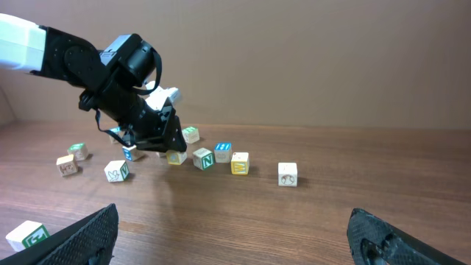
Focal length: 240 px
the pale cube at (287, 168) grip opening (mm) ... 30
camera-to-green-marked cube at (203, 155) distance (mm) ... 464
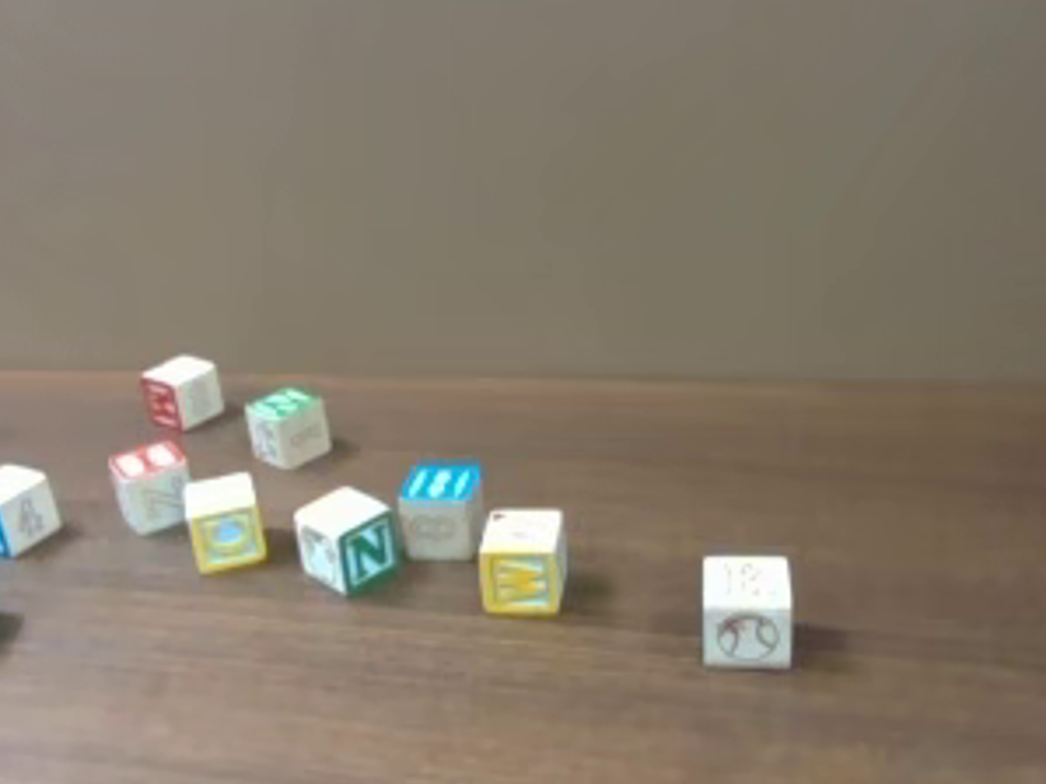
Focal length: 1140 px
camera-to-pale cube at (743, 579) distance (mm) ... 402
